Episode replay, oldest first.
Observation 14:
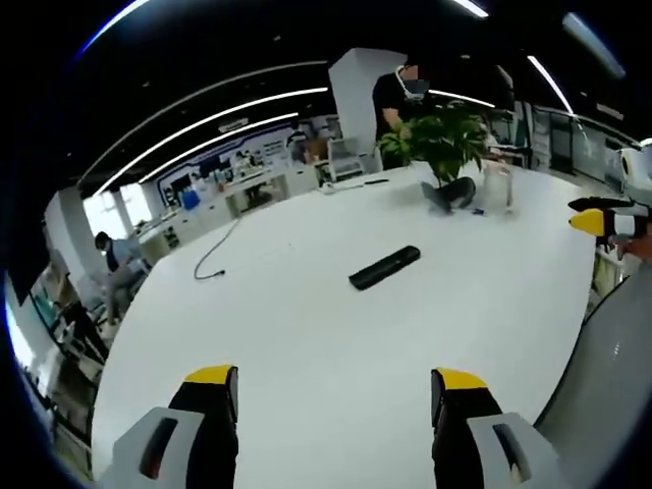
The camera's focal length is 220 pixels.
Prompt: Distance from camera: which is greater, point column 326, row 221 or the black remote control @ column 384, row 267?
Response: Point column 326, row 221 is further away.

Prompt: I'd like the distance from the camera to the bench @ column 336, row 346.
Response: About 0.277 m.

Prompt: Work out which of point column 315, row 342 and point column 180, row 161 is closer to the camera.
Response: Point column 315, row 342 is closest.

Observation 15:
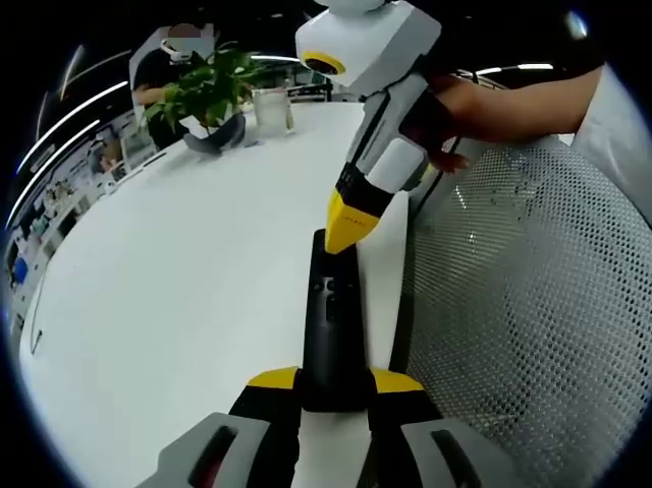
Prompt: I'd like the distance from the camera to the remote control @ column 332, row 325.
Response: Roughly 0.130 m.

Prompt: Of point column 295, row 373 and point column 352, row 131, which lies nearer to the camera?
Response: Point column 295, row 373.

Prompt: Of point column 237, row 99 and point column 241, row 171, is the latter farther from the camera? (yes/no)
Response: no

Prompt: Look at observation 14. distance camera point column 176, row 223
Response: It's 2.008 m away.

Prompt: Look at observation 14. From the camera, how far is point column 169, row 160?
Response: Roughly 3.058 m.

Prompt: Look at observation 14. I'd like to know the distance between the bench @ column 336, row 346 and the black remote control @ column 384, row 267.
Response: That's roughly 0.174 m.

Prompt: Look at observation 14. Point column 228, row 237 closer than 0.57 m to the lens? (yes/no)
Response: no

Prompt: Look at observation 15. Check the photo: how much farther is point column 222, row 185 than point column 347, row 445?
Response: Point column 222, row 185 is farther by 0.216 m.

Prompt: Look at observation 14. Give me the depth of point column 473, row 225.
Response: Maybe 0.457 m.

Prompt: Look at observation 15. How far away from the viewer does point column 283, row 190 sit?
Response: 0.277 m.

